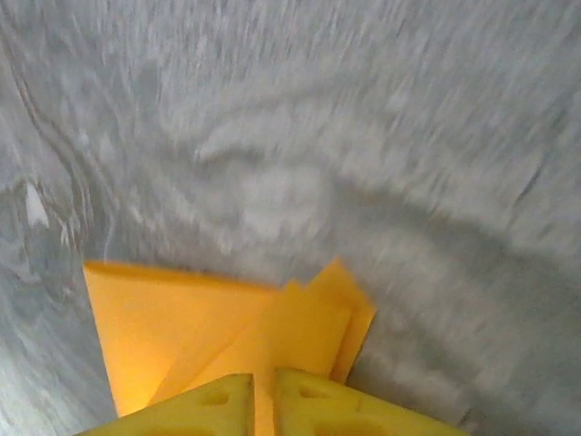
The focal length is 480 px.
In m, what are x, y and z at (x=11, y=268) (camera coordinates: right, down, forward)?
(-0.133, 0.024, 0.218)

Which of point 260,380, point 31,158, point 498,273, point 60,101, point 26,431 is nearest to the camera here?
point 498,273

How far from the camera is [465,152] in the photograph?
6.9cm

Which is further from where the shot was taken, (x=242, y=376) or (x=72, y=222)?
(x=72, y=222)

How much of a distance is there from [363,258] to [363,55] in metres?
0.034

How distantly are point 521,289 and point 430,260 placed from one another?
1.3 centimetres

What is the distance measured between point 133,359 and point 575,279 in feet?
0.367

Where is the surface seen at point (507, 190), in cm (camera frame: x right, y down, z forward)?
(2.9, -0.4, 6.6)

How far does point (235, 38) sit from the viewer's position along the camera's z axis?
3.71 inches

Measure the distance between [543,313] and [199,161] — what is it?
0.074 meters

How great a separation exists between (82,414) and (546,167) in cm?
19.4

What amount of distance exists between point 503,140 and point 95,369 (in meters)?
0.160

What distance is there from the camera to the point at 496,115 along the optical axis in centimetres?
6.5

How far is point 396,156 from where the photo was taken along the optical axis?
7.6cm

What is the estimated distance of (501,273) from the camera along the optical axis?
0.227 feet

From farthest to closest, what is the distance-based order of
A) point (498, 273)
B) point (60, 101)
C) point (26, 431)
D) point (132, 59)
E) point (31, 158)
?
point (26, 431)
point (31, 158)
point (60, 101)
point (132, 59)
point (498, 273)

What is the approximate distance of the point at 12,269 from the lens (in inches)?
8.53

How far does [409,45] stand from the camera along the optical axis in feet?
0.234

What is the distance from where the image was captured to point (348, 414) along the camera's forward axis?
73 millimetres

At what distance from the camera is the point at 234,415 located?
7.2 centimetres

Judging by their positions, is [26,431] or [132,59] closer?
[132,59]

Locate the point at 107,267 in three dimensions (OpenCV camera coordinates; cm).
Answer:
(-5.4, 1.5, 13.8)

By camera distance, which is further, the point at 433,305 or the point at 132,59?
the point at 132,59
